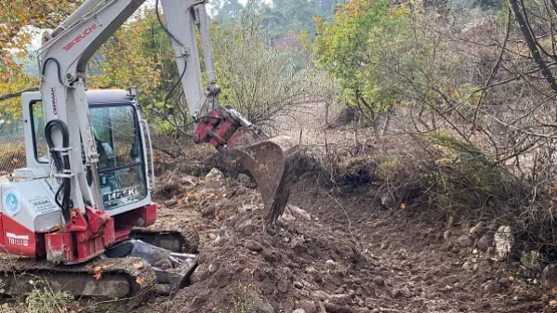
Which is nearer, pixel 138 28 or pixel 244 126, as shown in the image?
pixel 244 126

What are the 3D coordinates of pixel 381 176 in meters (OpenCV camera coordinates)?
(1.93, 0.38, 9.78)

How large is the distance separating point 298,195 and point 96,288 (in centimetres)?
555

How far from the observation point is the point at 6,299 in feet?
20.3

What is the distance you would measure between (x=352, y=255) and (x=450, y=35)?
159 inches

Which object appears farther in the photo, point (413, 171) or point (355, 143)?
point (355, 143)

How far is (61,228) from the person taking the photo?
19.5 feet

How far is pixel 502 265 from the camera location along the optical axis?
6.50 metres

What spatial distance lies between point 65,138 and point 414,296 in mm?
4363

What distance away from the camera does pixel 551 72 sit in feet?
18.2

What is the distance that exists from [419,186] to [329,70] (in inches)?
186

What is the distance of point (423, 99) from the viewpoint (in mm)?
7019

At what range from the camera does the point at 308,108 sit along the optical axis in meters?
12.7

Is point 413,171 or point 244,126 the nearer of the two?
point 244,126

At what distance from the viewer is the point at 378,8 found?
12479 millimetres

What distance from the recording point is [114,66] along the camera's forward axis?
13473 millimetres

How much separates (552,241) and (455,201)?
1879mm

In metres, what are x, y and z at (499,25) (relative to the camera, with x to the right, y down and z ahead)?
(3.67, -2.17, 8.64)

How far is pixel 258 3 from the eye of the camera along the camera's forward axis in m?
13.4

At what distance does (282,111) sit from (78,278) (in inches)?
291

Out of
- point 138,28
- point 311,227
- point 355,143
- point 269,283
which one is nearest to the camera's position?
point 269,283

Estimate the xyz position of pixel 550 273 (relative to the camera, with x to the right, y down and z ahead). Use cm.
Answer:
(309, 133, 591)

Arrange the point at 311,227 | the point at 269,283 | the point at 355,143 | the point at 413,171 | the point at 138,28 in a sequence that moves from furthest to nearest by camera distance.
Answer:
the point at 138,28
the point at 355,143
the point at 413,171
the point at 311,227
the point at 269,283
